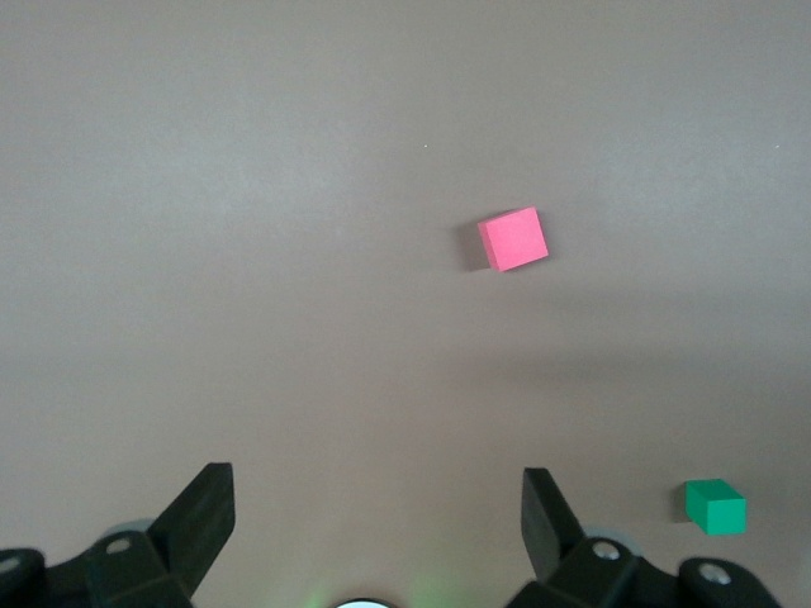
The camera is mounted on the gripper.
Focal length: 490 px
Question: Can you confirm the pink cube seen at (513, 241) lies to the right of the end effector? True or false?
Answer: true

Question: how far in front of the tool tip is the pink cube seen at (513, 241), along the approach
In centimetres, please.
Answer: 41

